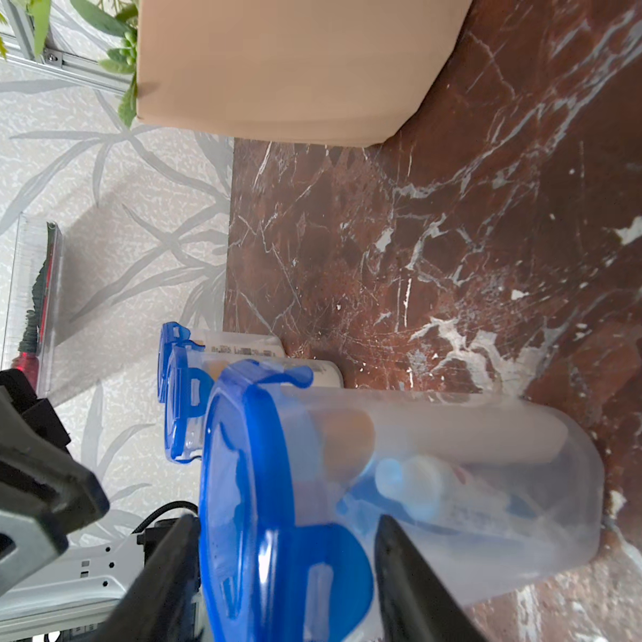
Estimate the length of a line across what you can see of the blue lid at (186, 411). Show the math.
Actual size ~ 6.8 cm
Edges: (182, 463), (191, 365)
Size in pixels = sqrt((191 - 182)**2 + (463 - 365)**2) = 98 px
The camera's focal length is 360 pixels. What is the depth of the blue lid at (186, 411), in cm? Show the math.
Distance = focal length * actual size / size in pixels = 360 * 6.8 / 98 = 25.0 cm
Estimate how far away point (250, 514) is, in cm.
8.6
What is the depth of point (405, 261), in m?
0.26
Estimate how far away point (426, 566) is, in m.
0.07
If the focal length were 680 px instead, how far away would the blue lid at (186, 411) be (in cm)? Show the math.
Distance = focal length * actual size / size in pixels = 680 * 6.8 / 98 = 47.2 cm
